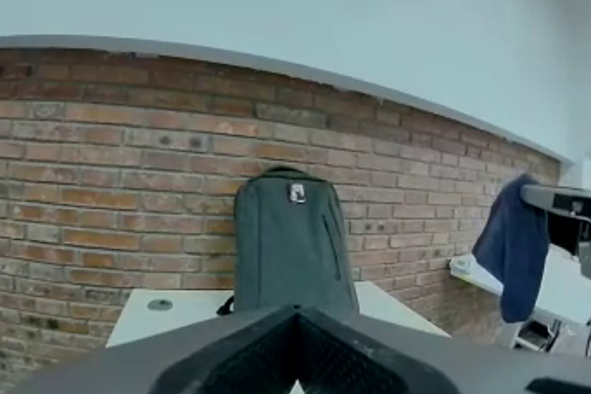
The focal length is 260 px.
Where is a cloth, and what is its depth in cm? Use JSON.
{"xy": [514, 244], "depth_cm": 28.6}
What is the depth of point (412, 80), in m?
0.75
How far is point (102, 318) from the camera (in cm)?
64.4
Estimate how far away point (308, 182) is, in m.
0.74
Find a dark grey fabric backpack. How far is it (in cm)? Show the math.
Location: (291, 228)
Edges: (237, 239), (344, 239)
Apparent span = 344 - 237 = 107 px
Real span: about 26.4 cm
Distance = focal length * real span / apparent span = 260 * 26.4 / 107 = 64.1 cm
